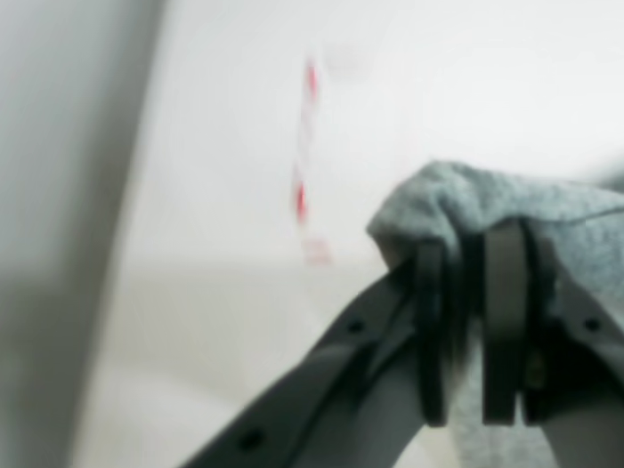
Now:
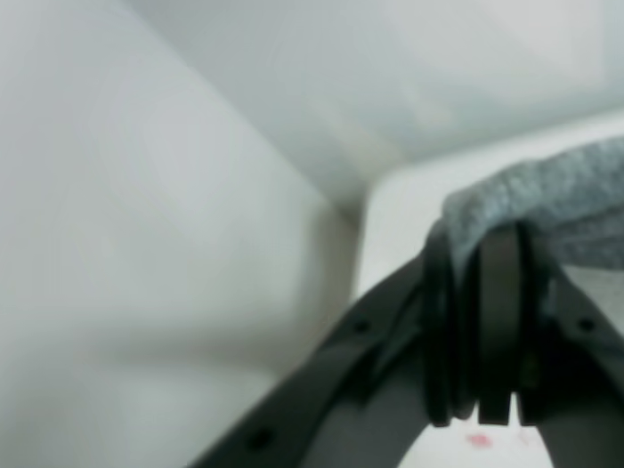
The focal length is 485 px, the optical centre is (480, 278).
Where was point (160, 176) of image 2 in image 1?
out of view
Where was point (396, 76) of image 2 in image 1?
out of view
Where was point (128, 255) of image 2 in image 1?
out of view
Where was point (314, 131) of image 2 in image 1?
out of view
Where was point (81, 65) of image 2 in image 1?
out of view
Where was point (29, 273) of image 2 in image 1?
out of view
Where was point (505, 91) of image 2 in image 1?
out of view
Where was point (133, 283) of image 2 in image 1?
out of view
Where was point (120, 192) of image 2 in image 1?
out of view
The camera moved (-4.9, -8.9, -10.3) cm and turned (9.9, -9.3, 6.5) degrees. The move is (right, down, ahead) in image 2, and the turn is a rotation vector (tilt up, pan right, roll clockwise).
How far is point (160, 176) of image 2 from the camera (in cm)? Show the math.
Same point in image 1: out of view, so can't triangulate
Depth ~ 54.3 cm
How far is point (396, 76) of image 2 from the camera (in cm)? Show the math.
Same point in image 1: out of view, so can't triangulate
Depth ~ 60.1 cm
